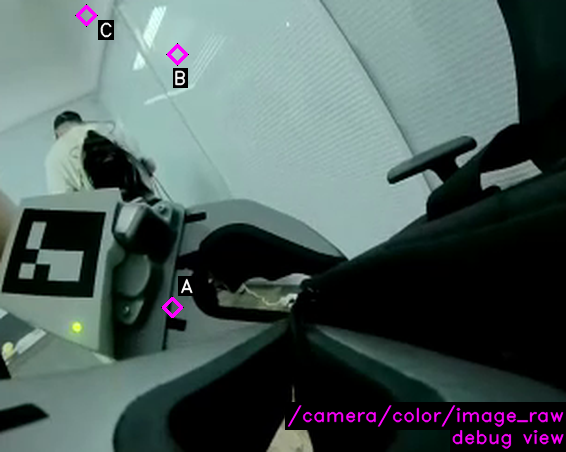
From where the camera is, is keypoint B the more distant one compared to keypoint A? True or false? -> True.
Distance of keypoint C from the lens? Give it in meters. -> The camera is 1.47 m from keypoint C.
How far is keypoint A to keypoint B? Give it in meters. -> That's roughly 1.62 m.
